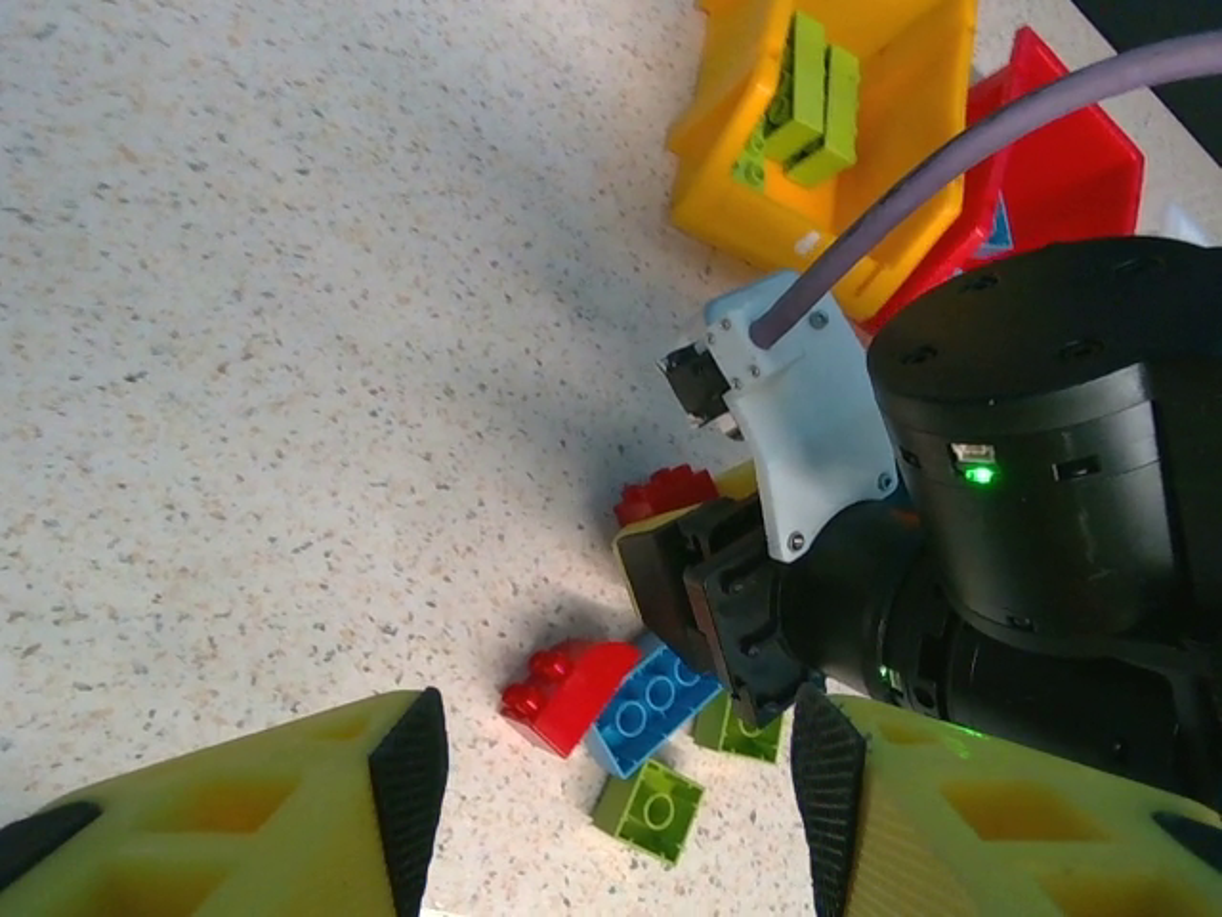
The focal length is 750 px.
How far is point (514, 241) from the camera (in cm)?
31.7
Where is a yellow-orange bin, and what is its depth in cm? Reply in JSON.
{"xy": [909, 46], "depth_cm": 38.2}
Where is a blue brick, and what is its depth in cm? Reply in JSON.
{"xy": [663, 692], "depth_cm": 29.9}
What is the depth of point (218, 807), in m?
0.068
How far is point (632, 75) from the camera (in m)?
0.361
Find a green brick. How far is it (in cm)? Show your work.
Pixel: (646, 810)
Edge pixels: (605, 785), (689, 825)
Span in the image = sqrt((689 - 605)^2 + (825 - 785)^2) = 93 px
True span ≈ 3.7 cm
Distance = focal length * true span / span in the image = 750 * 3.7 / 93 = 29.8 cm
